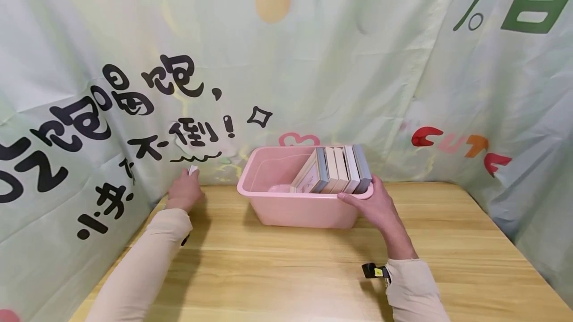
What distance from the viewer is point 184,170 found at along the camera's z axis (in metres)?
0.57

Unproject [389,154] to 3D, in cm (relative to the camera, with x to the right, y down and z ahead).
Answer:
(31.8, -2.0, 62.4)

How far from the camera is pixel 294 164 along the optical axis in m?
0.68

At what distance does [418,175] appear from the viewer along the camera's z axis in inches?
26.60

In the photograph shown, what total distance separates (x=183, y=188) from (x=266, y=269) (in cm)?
29.5

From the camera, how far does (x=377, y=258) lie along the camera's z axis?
49.4cm

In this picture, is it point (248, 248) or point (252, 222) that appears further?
point (252, 222)

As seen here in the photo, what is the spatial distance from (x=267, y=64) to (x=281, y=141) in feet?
0.83

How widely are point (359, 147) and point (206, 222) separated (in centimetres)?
50.6

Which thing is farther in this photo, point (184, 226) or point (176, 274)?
point (176, 274)

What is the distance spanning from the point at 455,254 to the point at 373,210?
27.1cm

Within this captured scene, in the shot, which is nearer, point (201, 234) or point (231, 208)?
point (201, 234)

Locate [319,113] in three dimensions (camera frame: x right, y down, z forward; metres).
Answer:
(0.094, -0.136, 0.546)

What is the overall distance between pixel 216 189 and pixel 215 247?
26.0 cm

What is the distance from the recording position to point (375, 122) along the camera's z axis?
0.54 metres

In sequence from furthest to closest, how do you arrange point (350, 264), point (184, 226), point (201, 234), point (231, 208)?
point (231, 208)
point (201, 234)
point (350, 264)
point (184, 226)

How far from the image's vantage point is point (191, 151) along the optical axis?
65.8cm

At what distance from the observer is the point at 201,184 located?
0.82 metres

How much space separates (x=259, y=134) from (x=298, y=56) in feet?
0.84

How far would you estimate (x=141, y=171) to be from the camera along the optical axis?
644 mm

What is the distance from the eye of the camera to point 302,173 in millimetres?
642

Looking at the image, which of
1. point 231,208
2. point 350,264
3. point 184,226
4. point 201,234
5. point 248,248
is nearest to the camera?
point 184,226

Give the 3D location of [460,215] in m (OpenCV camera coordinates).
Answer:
(0.475, 0.162, 0.561)
